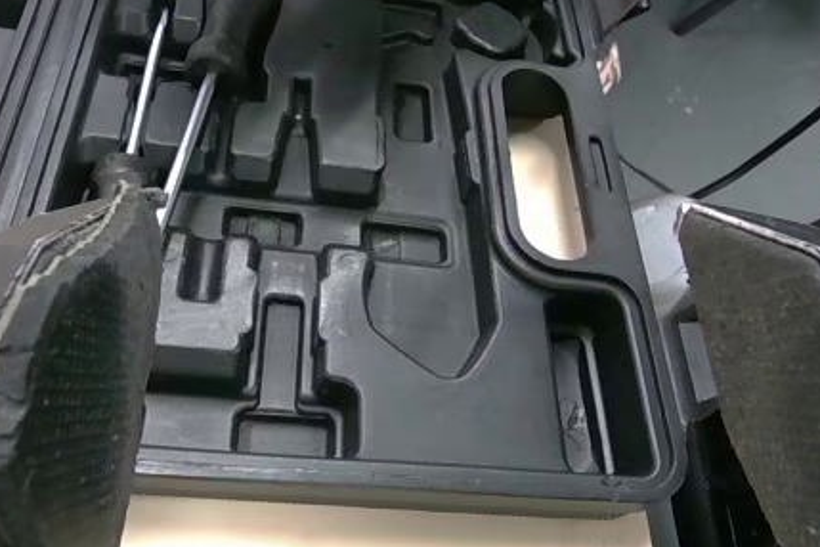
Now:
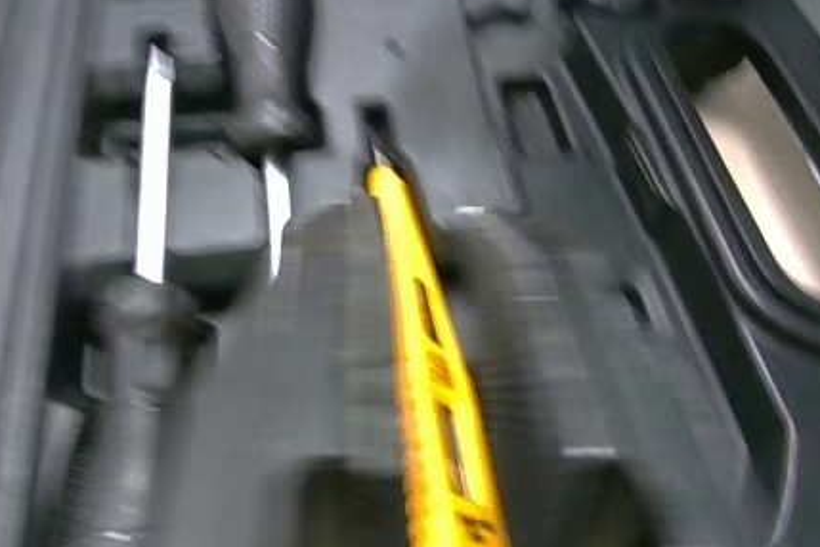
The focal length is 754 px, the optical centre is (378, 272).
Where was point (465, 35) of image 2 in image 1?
[381, 46]
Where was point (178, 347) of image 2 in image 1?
[144, 208]
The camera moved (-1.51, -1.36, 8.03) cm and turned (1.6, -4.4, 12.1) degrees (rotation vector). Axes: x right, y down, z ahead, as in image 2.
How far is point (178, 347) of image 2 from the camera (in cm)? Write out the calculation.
Same point in image 1: (144, 208)
Lens distortion: small
Corrected for the turn = (144, 208) rotated by (-1.6, 4.4, -12.1) degrees = (200, 273)
Parallax in y = 273 - 347 = -74 px
Pixels from centre = 273 - 272 = 1 px
Depth = (focal length × move down - pixels from centre × move ahead) / parallax = (754 × (-1.36) - 1 × 8.03) / (-74) = (-1025.44 - 8.03) / (-74) = -1033.47 / (-74) = 14.0 cm
